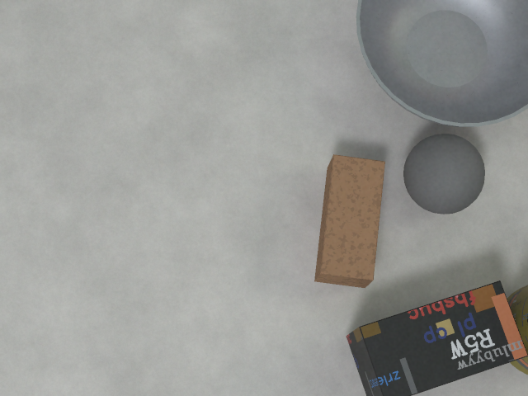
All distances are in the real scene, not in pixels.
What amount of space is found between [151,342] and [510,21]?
41.6 cm

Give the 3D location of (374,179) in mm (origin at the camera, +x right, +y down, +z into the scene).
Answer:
(89, -15, 879)

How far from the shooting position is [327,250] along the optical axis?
86.4cm

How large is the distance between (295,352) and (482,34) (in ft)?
1.067

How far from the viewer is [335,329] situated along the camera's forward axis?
2.945ft

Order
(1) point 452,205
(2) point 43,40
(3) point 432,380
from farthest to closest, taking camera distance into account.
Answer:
(2) point 43,40
(1) point 452,205
(3) point 432,380

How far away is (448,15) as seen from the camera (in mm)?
960

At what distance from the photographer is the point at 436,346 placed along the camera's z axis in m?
0.822

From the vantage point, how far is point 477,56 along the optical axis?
953 millimetres

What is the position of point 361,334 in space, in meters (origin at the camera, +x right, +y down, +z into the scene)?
(0.074, 0.103, 0.822)

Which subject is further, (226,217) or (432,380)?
(226,217)

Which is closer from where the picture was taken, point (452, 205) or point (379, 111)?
point (452, 205)

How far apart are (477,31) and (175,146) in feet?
0.935

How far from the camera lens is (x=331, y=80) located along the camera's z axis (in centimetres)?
94.5

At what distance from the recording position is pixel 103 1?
949 mm

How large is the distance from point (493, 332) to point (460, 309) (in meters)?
0.030

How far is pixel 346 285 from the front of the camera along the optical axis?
901 millimetres
